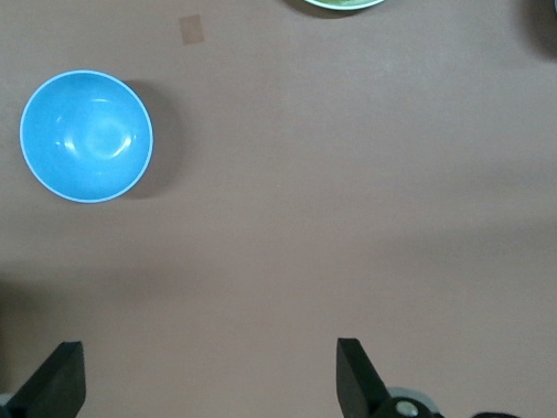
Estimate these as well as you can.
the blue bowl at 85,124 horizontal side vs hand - Left.
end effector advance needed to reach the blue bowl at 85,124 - 0.32 m.
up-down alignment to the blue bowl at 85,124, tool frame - Up: 0.10 m.
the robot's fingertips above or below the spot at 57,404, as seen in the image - Above.
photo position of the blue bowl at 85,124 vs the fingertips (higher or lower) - Higher.
